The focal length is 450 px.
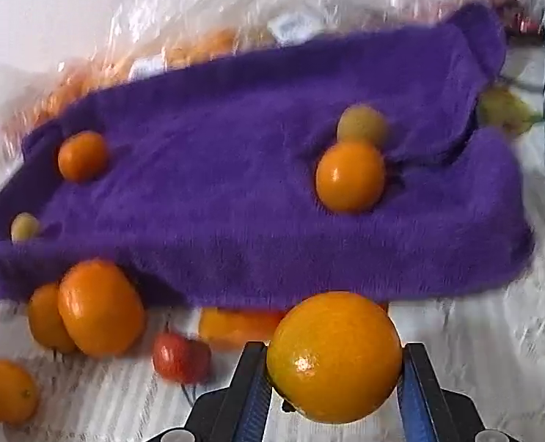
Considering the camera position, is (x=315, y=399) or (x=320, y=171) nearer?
(x=315, y=399)

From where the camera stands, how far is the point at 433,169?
20.3 cm

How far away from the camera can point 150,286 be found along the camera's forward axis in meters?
0.203

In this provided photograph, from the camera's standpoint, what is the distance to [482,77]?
0.712 ft

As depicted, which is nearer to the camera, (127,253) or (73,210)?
(127,253)

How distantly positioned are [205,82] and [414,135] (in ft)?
0.621

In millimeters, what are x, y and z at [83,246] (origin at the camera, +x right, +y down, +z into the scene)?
(-91, 11, 205)

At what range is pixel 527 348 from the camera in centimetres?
13.7

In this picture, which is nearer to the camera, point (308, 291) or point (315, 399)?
point (315, 399)

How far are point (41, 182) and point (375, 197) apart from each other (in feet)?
0.896

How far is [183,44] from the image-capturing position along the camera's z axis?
413 millimetres

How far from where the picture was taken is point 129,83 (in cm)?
38.1

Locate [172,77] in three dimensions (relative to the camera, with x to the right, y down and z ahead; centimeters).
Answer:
(-8.8, -12.2, 36.6)

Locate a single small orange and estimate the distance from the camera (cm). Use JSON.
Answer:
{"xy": [6, 390], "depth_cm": 17.5}

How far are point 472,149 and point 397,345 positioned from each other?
110mm

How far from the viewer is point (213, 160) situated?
0.289 m

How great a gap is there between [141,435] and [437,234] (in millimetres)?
138

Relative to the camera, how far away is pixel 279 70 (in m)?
0.334
